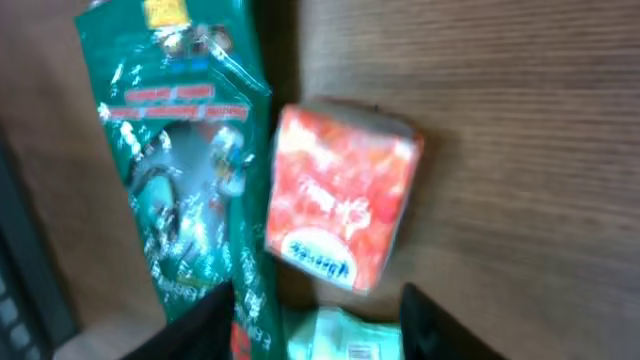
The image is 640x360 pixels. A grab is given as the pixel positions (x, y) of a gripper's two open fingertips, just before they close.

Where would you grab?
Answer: [[272, 130], [450, 197]]

